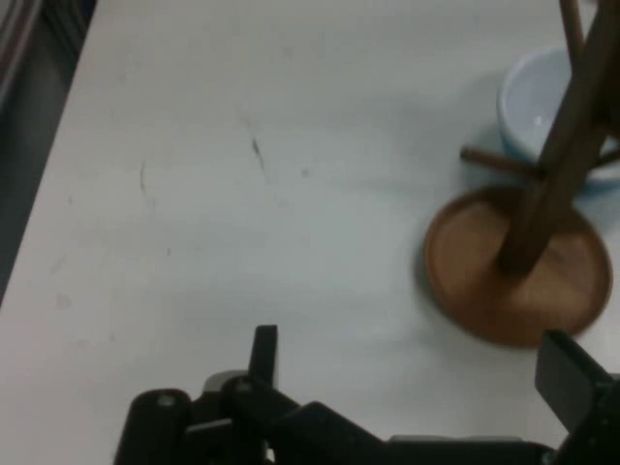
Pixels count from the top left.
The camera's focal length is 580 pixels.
**Where along the depth axis is the mug tree at <513, 266>, counting from the camera? Give it in centimetres. Tell me briefly.**
Looks like 46.4 cm.

**The bowl at <543, 101>: more than 110 cm from the lens or not?**
No

**Depth reading at the point at <212, 39>? Give it in centimetres. Tell me briefly.**
Depth: 66.7 cm.

**Where along the depth axis is the point at <529, 239>, counting from the camera? Give it in centimetres. Tell me briefly.**
Close to 42.7 cm.

**Which of the point at <270, 107> or the point at <519, 349> is the shorter distance from the camera? Answer in a sentence.**
The point at <519, 349> is nearer the lens.

**How far is the mug tree at <513, 266> away from the point at <235, 333>? Give it in centimetres. Tell me briefly.**
Roughly 22.9 cm in a straight line.

**How far does the point at <145, 342> lie from the point of view of this shot? Give it in centimetres. Tell me briefly.**
48.3 cm, roughly.

